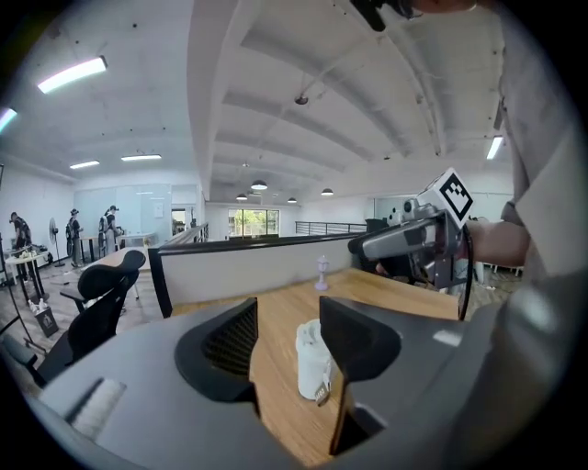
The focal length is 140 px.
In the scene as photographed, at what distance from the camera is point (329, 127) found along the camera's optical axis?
315.0cm

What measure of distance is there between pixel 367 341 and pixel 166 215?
534.6 cm

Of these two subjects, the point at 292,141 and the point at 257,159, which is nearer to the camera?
the point at 292,141

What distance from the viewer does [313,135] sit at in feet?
11.53

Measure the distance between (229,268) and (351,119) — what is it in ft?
13.40

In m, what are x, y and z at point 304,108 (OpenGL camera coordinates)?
(0.352, 2.816, -2.537)

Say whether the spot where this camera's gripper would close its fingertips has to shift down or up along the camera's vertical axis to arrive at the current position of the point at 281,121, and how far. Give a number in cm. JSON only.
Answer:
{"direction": "up", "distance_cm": 282.8}

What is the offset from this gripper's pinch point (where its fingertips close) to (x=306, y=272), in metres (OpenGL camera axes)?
(0.102, -0.203, -0.750)

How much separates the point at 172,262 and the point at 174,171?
5.13m

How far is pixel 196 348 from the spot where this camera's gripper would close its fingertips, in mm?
85

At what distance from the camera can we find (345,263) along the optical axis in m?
1.06

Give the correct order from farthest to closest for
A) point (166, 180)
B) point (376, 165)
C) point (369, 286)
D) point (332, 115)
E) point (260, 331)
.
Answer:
point (376, 165) > point (166, 180) > point (332, 115) > point (369, 286) > point (260, 331)

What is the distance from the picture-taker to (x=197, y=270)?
1.812 feet

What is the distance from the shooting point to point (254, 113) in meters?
2.58

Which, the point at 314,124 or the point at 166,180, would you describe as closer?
the point at 314,124

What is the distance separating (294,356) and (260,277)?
440 mm

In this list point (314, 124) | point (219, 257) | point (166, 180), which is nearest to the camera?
point (219, 257)

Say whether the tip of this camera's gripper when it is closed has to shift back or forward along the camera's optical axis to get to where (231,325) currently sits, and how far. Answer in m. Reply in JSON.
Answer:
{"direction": "back", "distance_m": 0.048}

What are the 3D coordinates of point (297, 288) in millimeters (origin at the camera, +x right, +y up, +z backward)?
(45, -319, -745)

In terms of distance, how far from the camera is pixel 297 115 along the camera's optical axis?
2.75 meters

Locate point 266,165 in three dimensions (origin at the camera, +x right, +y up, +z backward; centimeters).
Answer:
(-87.1, 261.3, -511.3)

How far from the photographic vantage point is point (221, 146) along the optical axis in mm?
3681

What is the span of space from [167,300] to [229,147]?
462.5 centimetres

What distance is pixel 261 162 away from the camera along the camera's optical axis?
4901mm

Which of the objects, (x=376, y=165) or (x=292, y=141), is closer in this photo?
(x=292, y=141)

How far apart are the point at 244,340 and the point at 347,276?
37.51 inches

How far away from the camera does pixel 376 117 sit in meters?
2.40
